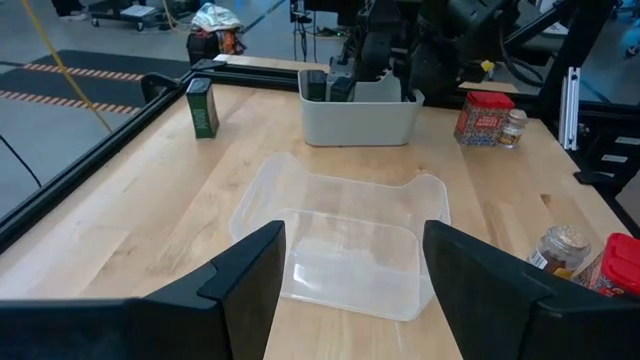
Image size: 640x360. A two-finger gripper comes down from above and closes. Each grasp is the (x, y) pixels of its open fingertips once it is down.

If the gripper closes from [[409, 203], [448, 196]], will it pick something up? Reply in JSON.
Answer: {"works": true}

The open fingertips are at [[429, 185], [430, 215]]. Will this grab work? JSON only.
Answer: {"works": false, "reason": "finger_hits_object"}

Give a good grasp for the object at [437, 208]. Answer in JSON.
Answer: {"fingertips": [[413, 217], [459, 208]]}

